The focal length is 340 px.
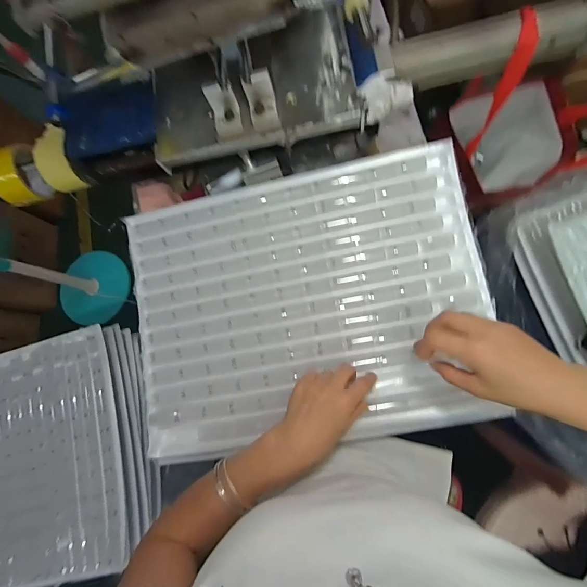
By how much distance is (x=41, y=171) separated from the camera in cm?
53.3

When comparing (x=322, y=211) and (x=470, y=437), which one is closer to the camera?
(x=322, y=211)

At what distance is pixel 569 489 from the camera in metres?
0.62

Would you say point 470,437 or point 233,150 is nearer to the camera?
point 233,150

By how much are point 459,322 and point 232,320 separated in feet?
0.89

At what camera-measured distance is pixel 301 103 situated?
40.7 cm

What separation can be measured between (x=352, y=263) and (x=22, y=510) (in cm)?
80.9

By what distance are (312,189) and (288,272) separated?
4.70 inches

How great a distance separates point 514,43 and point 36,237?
1.44 meters

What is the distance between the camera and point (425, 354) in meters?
0.33

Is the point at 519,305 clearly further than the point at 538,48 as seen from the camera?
Yes

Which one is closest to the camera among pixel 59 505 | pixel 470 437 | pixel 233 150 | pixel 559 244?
pixel 233 150

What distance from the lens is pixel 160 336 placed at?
0.47 meters

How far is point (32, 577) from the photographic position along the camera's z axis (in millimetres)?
643

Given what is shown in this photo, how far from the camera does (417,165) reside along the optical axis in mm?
447

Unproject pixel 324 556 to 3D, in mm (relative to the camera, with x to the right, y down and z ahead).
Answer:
(20, 169, 220)

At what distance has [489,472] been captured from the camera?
74.0 centimetres

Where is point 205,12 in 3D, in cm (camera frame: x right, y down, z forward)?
(-8.0, -25.5, 31.1)

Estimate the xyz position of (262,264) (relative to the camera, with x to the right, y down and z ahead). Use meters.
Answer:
(-0.042, -0.039, 0.464)

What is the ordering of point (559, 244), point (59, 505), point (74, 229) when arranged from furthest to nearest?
point (74, 229) → point (59, 505) → point (559, 244)

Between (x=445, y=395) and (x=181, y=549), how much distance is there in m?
0.33

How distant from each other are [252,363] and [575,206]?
65.8 cm

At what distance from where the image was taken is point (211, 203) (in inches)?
18.77
